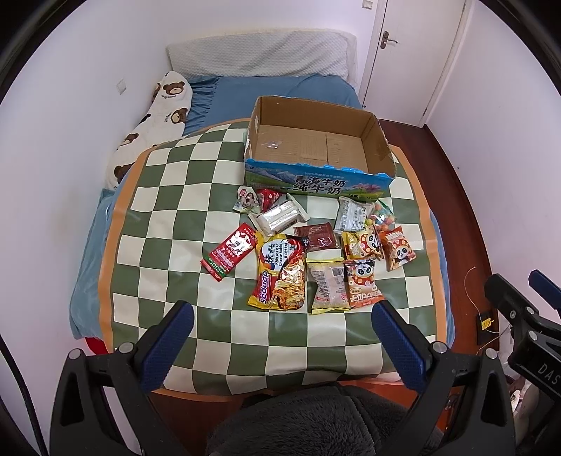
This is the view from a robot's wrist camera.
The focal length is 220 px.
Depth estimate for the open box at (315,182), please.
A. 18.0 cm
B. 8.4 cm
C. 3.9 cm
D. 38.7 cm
D.

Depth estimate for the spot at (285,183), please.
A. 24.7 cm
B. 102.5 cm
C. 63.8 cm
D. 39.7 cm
D.

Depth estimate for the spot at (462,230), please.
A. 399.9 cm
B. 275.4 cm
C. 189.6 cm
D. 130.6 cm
D.

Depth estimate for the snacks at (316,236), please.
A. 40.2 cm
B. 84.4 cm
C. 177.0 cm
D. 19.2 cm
A.

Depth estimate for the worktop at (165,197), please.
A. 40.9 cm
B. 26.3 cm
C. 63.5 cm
A.

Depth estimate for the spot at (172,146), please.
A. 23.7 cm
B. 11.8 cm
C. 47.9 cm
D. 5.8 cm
C.

